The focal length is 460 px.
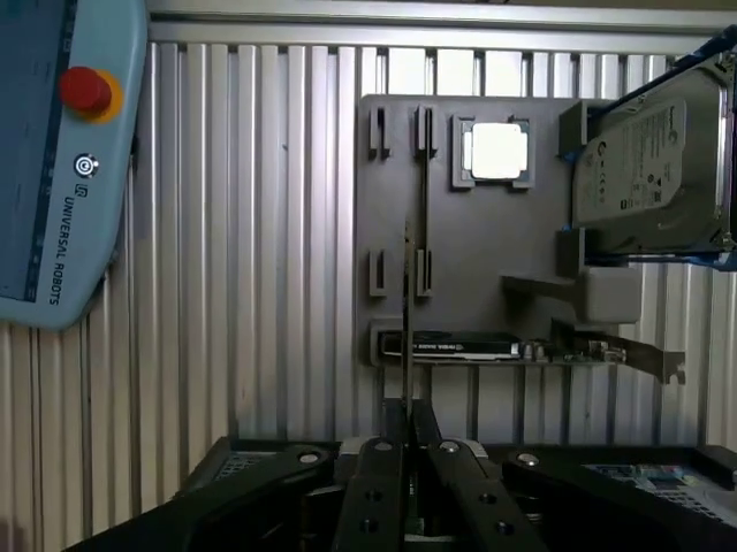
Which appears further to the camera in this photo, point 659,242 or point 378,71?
point 378,71

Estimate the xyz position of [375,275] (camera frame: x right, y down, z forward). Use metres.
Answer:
(0.007, -0.005, 0.351)

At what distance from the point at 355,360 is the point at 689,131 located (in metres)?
0.269

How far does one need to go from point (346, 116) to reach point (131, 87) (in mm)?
158

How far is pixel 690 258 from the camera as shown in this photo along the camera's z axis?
0.241m

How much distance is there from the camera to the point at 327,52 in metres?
0.365

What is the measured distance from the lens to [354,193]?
1.210 ft

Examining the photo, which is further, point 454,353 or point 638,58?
point 638,58

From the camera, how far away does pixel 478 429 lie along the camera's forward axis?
379mm

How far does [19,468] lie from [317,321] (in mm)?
273

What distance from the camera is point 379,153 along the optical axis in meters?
0.360

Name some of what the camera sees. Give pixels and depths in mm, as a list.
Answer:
- red button [84,90]: 298 mm
- metal bracket [659,360]: 254 mm
- square silver processor chip [499,150]: 350 mm
- ribbed aluminium worktop [266,230]: 367 mm
- flat grey slotted parts tray [392,266]: 363 mm
- grey boxy hard drive [650,160]: 269 mm

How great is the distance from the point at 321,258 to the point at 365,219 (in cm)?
4.8

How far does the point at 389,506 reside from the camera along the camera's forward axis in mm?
81

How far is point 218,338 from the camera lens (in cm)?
36.8

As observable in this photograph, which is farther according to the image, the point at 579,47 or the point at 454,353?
the point at 579,47

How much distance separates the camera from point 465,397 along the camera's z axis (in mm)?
379

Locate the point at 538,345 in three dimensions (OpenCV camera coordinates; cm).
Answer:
(11.6, 4.4, 30.7)
